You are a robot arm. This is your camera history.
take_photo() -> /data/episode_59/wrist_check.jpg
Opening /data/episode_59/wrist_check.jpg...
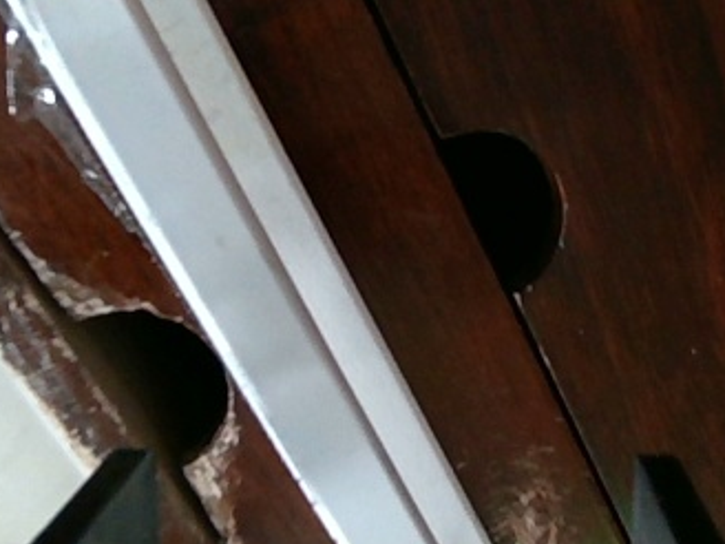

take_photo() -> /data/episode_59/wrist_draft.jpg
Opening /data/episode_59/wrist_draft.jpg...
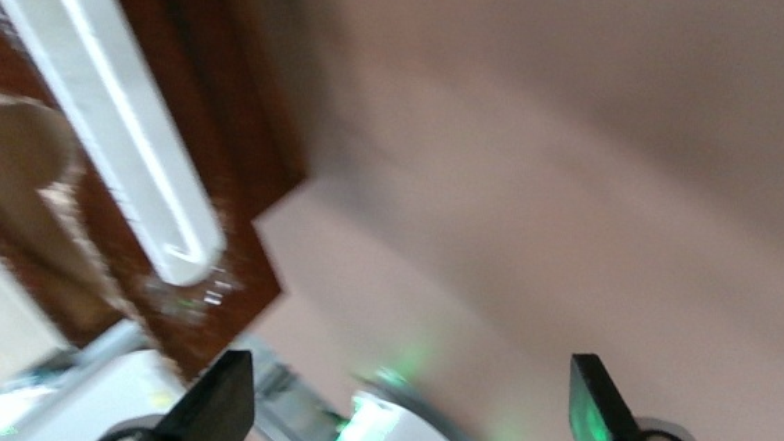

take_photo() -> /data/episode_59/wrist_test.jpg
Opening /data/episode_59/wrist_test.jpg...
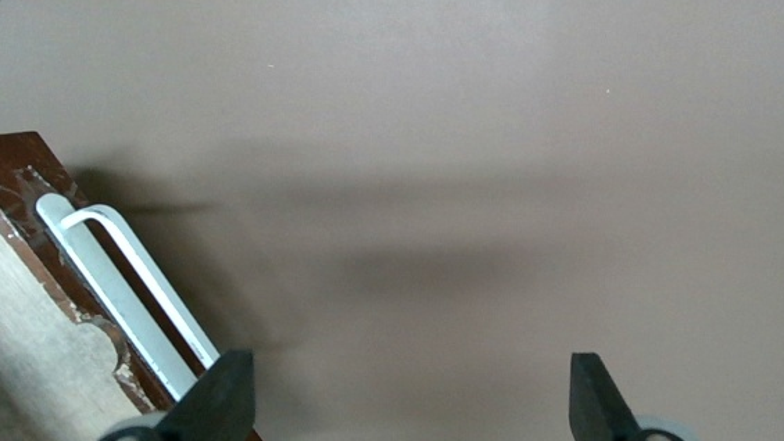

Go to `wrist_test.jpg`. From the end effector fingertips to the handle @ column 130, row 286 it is 321 millimetres.
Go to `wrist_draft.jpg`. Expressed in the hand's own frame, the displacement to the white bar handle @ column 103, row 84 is 146 millimetres left, 73 millimetres up and 97 millimetres forward.
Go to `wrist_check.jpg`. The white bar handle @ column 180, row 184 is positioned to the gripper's left.
